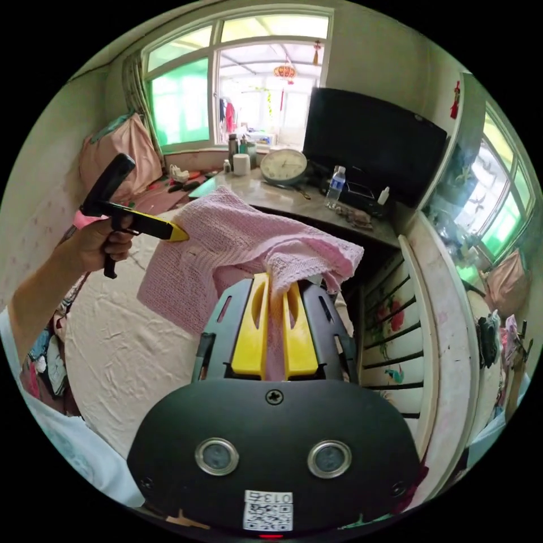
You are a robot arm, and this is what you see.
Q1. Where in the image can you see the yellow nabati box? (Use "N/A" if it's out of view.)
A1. N/A

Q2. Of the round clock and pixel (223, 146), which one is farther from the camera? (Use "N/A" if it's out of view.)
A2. pixel (223, 146)

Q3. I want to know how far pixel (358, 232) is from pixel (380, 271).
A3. about 351 mm

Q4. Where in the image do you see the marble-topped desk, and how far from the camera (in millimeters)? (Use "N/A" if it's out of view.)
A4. (271, 198), 759 mm

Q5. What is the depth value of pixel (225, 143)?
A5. about 1039 mm

